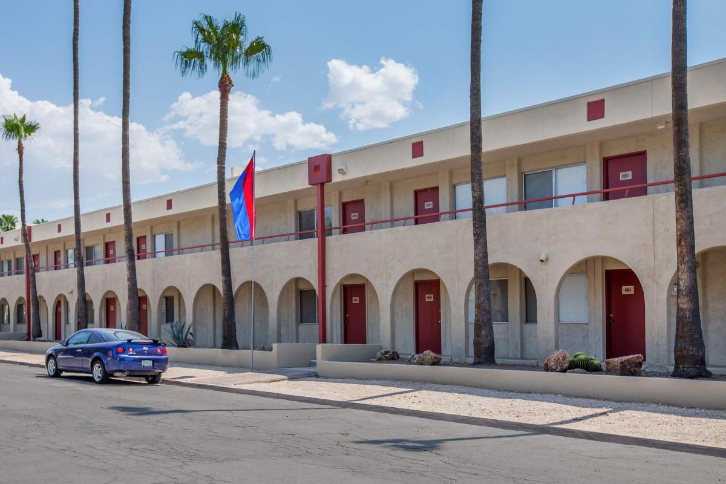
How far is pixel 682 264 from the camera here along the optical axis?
13617 millimetres

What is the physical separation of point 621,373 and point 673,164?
19.9 feet

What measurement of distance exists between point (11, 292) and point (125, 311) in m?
14.6

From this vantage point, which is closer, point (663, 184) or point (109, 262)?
point (663, 184)

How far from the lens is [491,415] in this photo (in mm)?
12219

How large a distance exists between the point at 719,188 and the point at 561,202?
17.3ft

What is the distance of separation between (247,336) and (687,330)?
1955cm

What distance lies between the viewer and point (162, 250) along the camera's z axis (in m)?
32.5

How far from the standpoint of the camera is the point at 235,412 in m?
13.0

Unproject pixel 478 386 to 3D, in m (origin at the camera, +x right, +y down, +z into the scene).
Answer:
(2.54, 3.16, 16.00)

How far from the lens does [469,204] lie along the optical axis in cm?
2192

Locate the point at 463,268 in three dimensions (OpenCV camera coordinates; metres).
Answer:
(2.69, 0.72, 19.67)

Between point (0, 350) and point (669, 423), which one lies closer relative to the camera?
point (669, 423)

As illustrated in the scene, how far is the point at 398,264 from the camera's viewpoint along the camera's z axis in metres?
21.4

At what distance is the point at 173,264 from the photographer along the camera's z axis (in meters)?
30.2

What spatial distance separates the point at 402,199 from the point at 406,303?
339 cm

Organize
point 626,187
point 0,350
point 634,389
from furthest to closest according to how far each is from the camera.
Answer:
point 0,350 > point 626,187 > point 634,389

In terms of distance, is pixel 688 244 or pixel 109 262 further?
pixel 109 262

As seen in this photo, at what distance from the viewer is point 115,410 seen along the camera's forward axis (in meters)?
13.1

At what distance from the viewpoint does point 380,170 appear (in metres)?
22.5

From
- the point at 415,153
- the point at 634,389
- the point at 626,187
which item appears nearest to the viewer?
the point at 634,389

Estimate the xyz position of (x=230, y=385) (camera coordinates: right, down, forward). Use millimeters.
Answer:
(-3201, 3449, 17625)

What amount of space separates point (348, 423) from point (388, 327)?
9.65 meters
